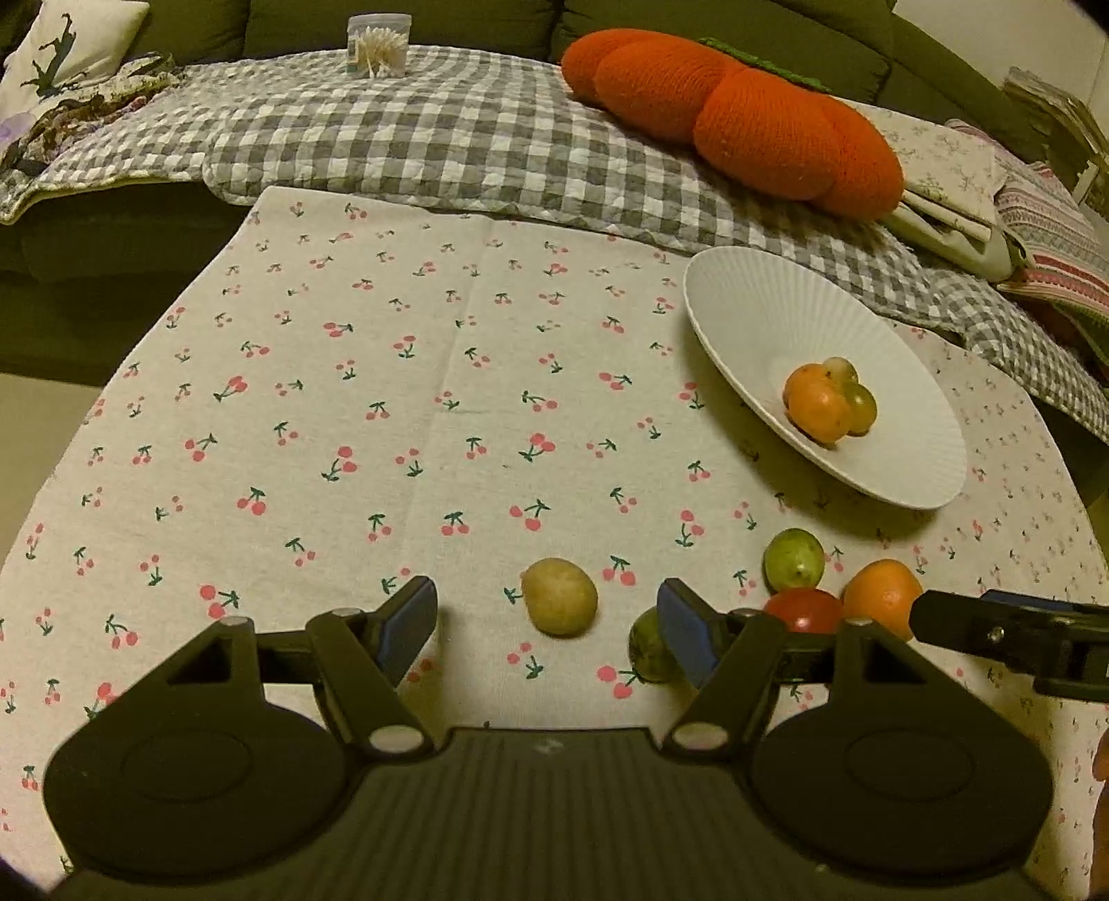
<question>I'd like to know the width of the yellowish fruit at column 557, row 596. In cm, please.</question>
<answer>2.5 centimeters</answer>
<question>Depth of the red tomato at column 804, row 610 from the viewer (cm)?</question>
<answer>16.6 centimeters</answer>
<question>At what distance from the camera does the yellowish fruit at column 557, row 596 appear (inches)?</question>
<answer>6.6 inches</answer>
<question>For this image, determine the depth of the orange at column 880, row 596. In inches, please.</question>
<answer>7.1 inches</answer>
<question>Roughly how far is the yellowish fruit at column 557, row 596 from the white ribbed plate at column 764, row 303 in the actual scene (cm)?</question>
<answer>24.9 centimeters</answer>
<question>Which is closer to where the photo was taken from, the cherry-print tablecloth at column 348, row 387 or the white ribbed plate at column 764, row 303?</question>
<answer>The cherry-print tablecloth</answer>
